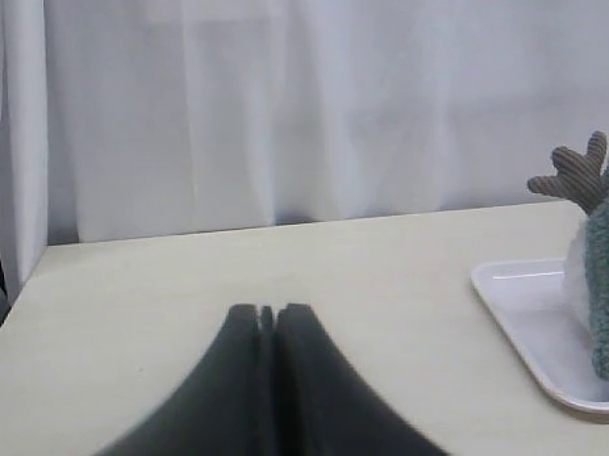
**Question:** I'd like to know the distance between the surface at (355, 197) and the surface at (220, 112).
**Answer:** 0.157 m

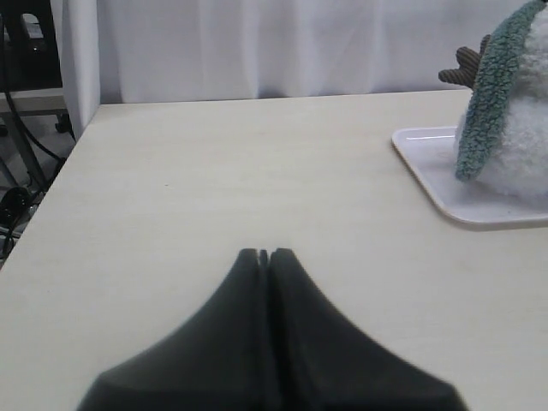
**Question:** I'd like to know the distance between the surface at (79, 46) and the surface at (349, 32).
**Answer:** 0.342 m

